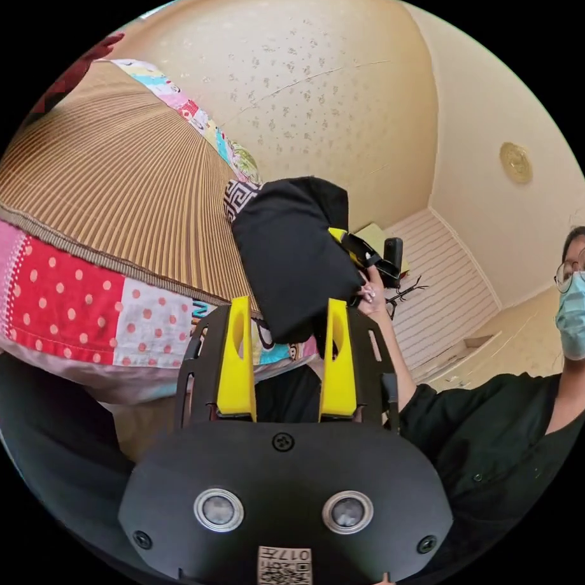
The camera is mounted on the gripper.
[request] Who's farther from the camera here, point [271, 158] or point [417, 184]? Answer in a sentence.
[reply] The farther one is point [417, 184].
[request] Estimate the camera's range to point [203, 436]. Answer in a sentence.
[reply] The depth is 0.04 m.
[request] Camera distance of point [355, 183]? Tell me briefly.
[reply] 2.21 m or so.
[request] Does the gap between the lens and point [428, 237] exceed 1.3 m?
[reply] yes
